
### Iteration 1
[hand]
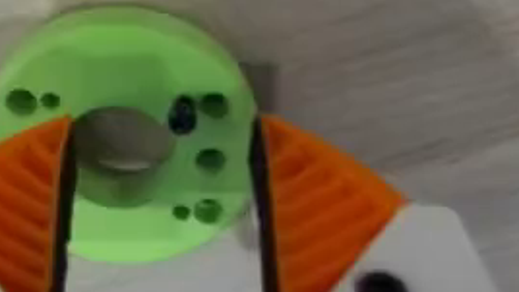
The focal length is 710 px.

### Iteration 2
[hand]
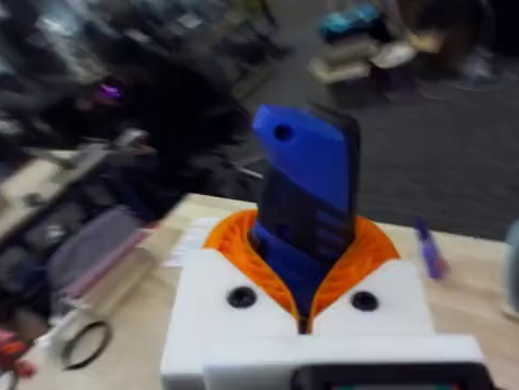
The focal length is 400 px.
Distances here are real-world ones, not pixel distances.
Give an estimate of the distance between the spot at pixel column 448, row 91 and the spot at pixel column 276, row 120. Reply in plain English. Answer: Taking depth into account, the spot at pixel column 448, row 91 and the spot at pixel column 276, row 120 are 118.1 inches apart.
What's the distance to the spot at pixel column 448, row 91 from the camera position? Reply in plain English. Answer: In this image, the depth of the spot at pixel column 448, row 91 is roughly 107.7 inches.
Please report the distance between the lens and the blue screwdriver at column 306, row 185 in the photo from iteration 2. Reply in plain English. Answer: The estimated depth of the blue screwdriver at column 306, row 185 in the photo from iteration 2 from the camera is 6.4 inches.
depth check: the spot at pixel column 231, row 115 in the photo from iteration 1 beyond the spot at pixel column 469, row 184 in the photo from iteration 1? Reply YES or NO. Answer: NO
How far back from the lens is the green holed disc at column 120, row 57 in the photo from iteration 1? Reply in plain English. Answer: From the lens, the green holed disc at column 120, row 57 in the photo from iteration 1 is about 7.9 inches away.
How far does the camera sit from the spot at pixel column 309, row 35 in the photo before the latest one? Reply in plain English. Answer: The camera is separated from the spot at pixel column 309, row 35 in the photo before the latest one by 8.8 inches.
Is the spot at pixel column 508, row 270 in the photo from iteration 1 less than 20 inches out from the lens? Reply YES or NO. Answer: YES
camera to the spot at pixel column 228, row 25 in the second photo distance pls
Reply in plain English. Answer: The camera sees the spot at pixel column 228, row 25 in the second photo at a depth of 167.3 inches.
